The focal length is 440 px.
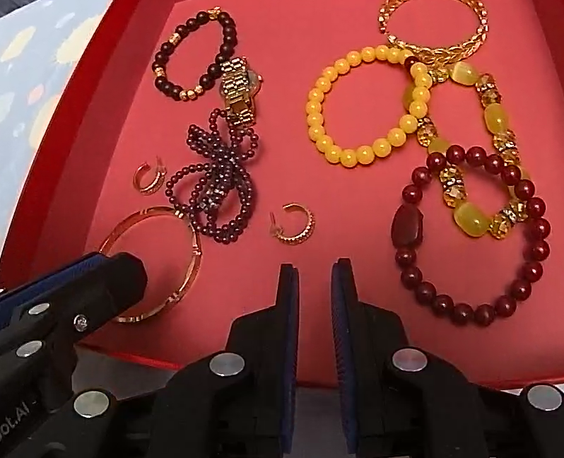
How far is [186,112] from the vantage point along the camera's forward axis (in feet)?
0.74

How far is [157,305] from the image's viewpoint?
0.597ft

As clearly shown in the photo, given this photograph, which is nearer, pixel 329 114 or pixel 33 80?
pixel 329 114

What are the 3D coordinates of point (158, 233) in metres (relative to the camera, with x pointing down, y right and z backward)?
(0.003, -0.057, -0.198)

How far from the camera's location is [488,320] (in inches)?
5.26

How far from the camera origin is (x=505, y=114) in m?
0.16

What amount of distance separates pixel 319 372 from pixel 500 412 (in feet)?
0.28

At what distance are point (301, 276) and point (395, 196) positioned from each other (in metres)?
0.05

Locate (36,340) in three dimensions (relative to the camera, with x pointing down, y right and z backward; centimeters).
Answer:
(3.0, -6.2, -9.7)

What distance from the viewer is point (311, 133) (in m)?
0.19

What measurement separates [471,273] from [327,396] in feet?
0.22

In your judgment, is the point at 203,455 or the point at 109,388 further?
the point at 109,388

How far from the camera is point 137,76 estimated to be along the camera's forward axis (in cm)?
24.6

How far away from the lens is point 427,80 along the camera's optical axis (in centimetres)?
17.3

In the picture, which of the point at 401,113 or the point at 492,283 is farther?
the point at 401,113

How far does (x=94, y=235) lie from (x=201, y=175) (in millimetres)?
66

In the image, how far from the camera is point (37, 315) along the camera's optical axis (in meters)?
0.10

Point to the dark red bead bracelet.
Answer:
(472, 239)
